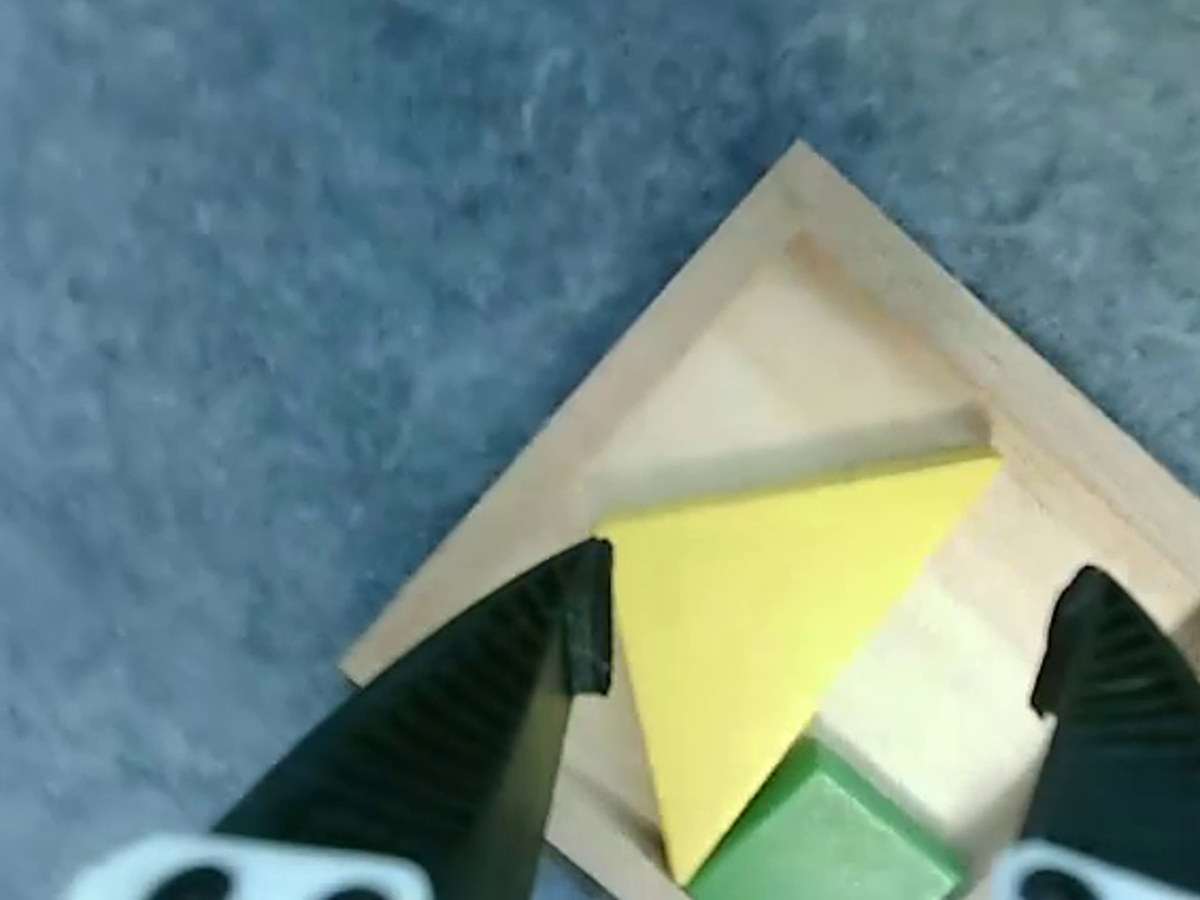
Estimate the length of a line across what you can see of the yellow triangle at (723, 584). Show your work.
Physical span ≈ 4.4 cm
Opposite edges: (632, 515), (839, 671)
Span in pixels = √((839 - 632)² + (671 - 515)²) = 259 px
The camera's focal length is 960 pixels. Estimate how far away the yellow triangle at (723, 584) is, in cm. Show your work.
Depth = focal length × physical span / span in pixels = 960 × 4.4 / 259 = 16.3 cm
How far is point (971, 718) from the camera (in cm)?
17.2
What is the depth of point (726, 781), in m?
0.170
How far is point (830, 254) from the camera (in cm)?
15.7
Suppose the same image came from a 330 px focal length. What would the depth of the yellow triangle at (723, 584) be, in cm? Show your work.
Depth = focal length × physical span / span in pixels = 330 × 4.4 / 259 = 5.6 cm
